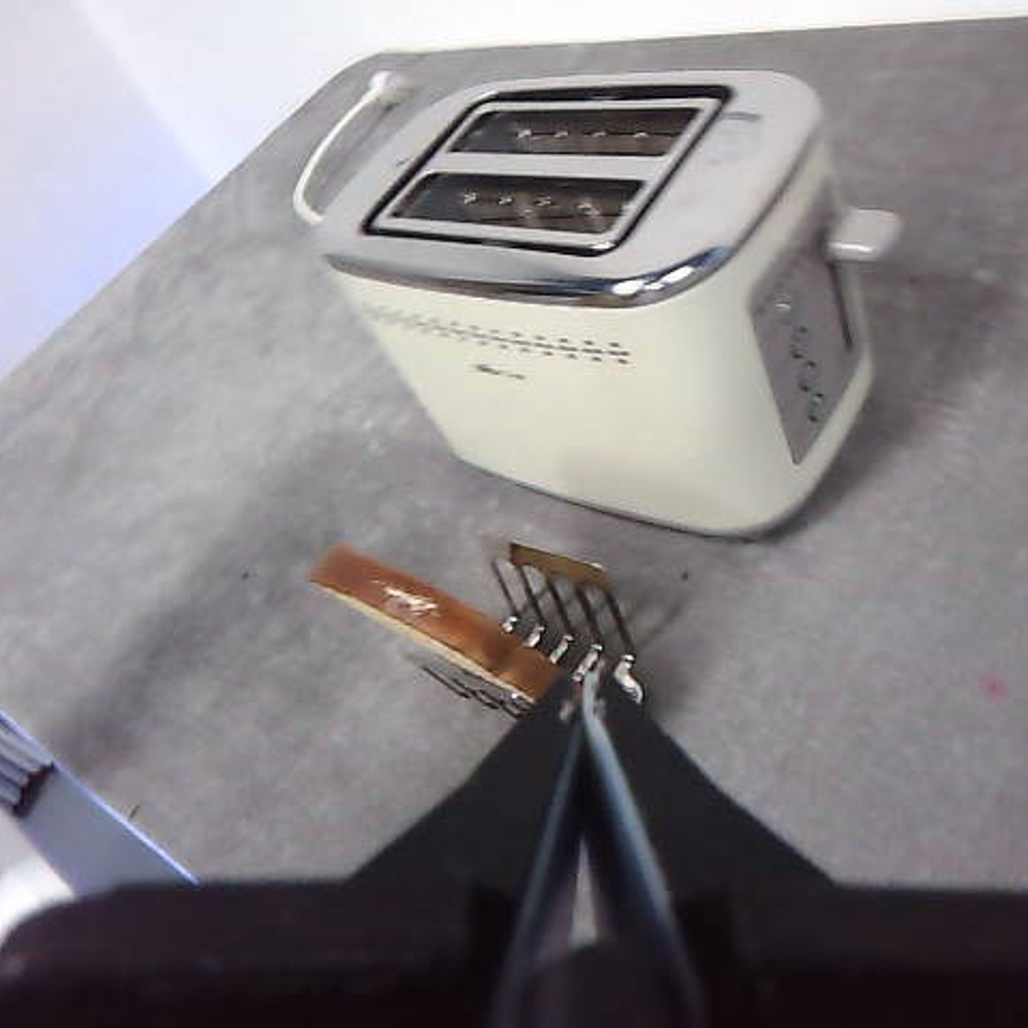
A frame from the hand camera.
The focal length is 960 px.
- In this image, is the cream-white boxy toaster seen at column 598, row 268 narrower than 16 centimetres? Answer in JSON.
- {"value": false}
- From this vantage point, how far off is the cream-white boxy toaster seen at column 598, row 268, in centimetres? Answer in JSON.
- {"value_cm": 38.5}
